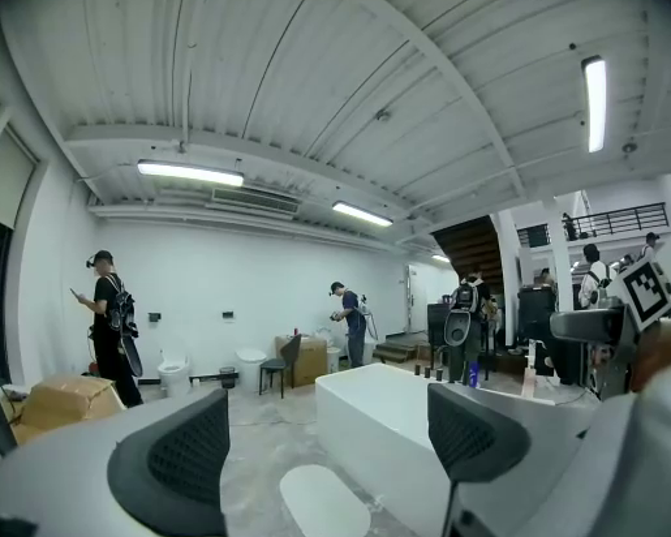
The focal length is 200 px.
[INFO] point (411, 287) range from camera: 5.42 m
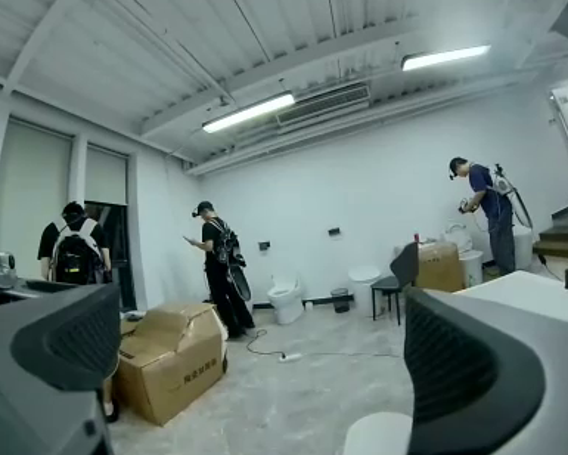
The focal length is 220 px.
[INFO] point (118, 133) range from camera: 2.25 m
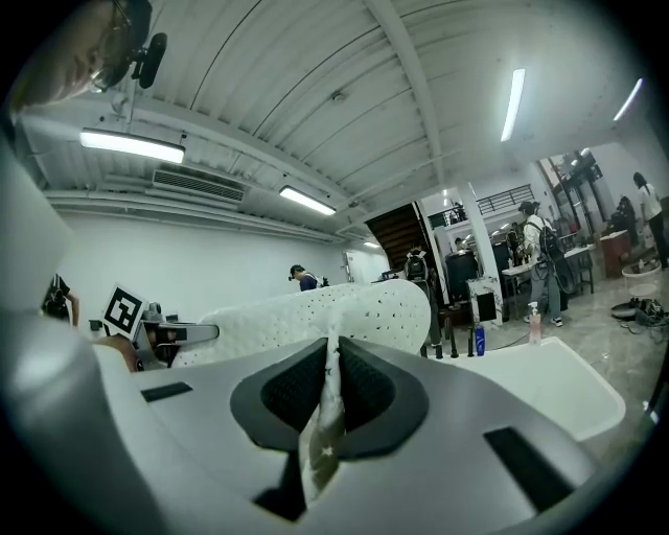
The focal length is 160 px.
[INFO] point (434, 171) range from camera: 2.48 m
